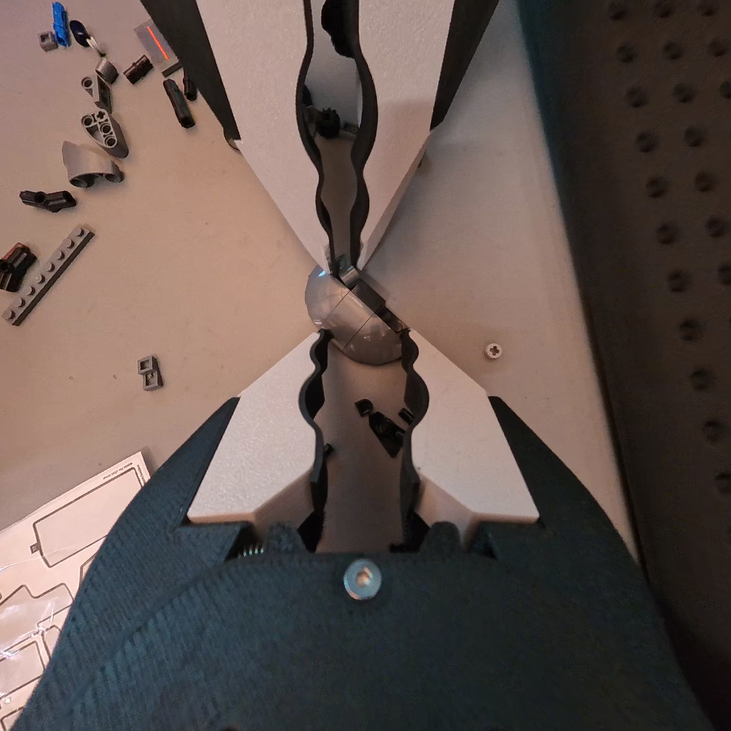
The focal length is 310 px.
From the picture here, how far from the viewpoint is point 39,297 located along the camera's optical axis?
0.17 meters

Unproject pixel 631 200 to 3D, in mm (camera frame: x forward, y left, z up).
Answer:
(140, -121, 75)

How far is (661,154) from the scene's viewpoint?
140 millimetres

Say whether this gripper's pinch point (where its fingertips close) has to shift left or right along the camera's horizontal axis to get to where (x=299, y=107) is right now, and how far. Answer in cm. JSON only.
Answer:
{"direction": "left", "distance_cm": 1.9}

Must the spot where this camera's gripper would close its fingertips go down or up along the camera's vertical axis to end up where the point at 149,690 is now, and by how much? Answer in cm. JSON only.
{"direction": "down", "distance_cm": 5.7}

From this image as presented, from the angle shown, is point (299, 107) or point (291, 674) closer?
point (291, 674)

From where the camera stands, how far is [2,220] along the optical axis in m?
0.17

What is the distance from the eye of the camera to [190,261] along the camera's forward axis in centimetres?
16.6

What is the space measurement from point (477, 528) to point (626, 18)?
0.24 meters

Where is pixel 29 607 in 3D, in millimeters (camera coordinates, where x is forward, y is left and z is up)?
(149, 164, -118)

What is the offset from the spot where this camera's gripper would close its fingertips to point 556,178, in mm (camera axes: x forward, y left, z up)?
(12, -102, 84)

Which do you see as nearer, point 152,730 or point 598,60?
point 152,730

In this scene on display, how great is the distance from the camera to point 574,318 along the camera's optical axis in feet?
0.52

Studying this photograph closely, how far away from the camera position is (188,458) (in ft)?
0.24

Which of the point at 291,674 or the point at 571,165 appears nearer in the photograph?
the point at 291,674

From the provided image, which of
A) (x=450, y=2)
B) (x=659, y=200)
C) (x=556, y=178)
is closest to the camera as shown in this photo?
(x=450, y=2)

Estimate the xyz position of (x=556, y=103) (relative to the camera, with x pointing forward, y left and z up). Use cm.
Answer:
(15.6, -9.7, 13.3)

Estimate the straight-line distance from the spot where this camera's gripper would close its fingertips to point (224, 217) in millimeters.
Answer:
102

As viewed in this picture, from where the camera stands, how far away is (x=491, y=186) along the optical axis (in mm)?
164

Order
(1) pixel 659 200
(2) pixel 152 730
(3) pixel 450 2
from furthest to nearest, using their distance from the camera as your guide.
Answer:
(1) pixel 659 200 → (3) pixel 450 2 → (2) pixel 152 730

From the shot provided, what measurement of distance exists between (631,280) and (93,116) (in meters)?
0.29

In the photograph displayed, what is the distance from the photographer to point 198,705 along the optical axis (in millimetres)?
38

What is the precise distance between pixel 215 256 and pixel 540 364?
0.591 ft

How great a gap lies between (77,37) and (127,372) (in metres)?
0.19

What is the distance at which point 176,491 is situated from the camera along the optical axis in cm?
6.7

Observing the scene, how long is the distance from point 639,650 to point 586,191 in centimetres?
17.6

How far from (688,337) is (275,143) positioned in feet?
0.60
